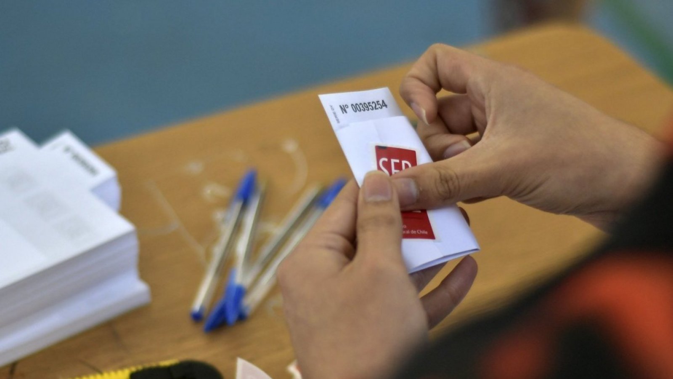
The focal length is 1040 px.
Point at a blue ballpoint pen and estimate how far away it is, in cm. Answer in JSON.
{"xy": [223, 245], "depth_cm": 80.0}
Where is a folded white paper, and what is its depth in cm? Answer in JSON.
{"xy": [391, 156], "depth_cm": 66.0}
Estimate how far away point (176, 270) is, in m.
0.79
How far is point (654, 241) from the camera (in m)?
0.39
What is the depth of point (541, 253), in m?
0.80
